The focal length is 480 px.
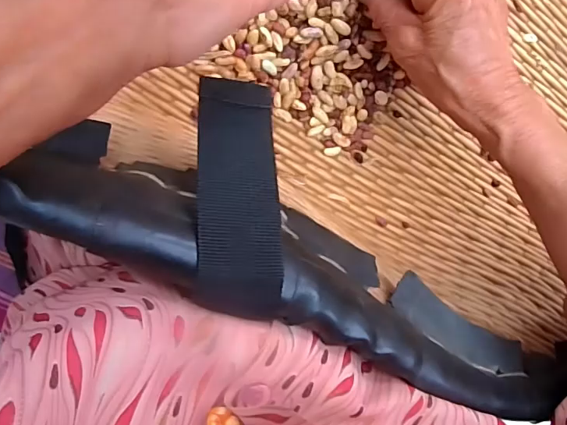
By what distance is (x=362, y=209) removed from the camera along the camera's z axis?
0.330 meters

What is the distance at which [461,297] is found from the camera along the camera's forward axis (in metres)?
0.332

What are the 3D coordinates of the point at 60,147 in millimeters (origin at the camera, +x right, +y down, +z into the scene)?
(-84, -24, 167)

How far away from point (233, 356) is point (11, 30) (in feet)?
0.473

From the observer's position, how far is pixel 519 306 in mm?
326

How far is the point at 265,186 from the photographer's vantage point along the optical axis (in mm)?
187

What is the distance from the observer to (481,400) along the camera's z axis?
22.8cm

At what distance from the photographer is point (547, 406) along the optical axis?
9.57 inches

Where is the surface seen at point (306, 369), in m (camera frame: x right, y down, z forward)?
(0.010, 0.067, 0.198)

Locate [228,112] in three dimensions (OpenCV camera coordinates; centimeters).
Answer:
(-2.2, -4.0, 19.2)

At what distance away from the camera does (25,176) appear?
147 millimetres

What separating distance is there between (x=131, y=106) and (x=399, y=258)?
0.670 ft

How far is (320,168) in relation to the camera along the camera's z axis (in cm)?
31.9

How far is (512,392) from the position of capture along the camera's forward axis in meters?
0.237
